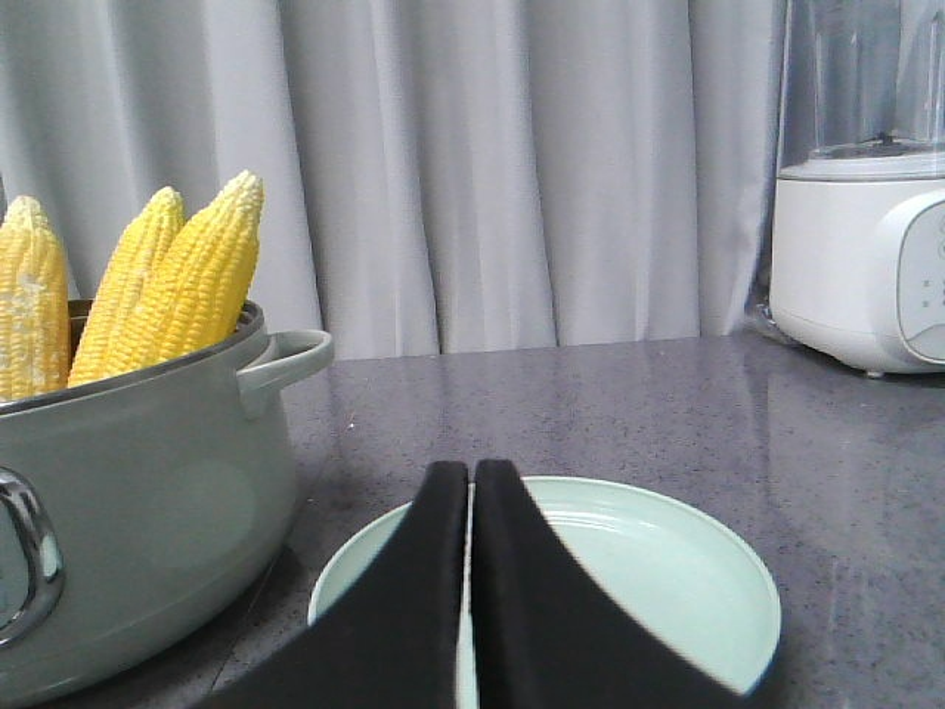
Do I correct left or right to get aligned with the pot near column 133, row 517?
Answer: left
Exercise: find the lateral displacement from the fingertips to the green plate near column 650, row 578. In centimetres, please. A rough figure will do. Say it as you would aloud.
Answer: right nine centimetres
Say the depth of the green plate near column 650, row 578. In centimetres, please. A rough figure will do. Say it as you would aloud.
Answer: thirty-five centimetres
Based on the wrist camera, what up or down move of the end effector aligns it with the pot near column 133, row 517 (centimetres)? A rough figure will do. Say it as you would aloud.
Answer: down ten centimetres
